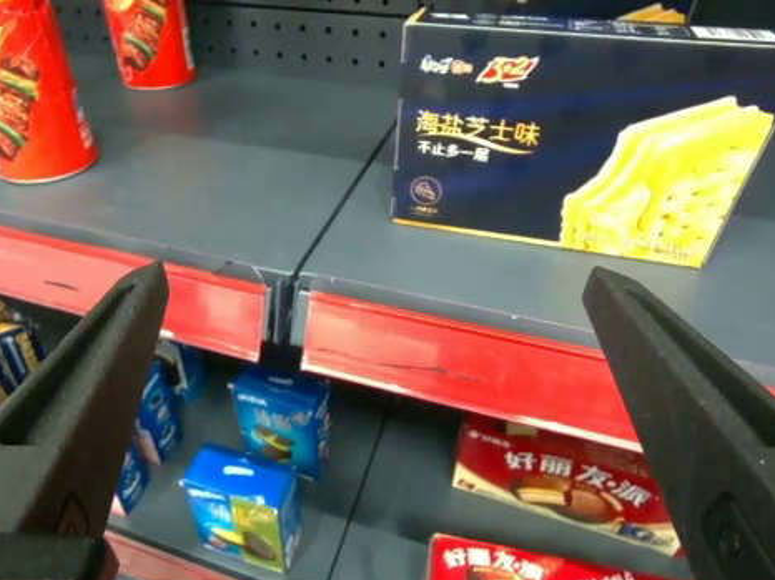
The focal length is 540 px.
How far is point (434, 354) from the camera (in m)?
0.267
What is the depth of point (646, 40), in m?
0.231
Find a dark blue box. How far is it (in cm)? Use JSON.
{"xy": [594, 135], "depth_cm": 25.9}
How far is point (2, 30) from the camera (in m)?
0.306
